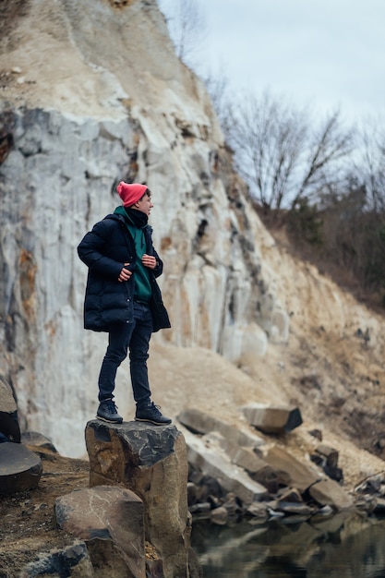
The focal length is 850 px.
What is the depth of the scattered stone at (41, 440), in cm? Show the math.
Edges: (21, 440), (54, 445)
Actual size ≈ 36.8 cm
Size in the image = √((54 − 21)² + (445 − 440)²) = 33 px
Depth = focal length × actual size / size in the image = 850 × 36.8 / 33 = 947.9 cm
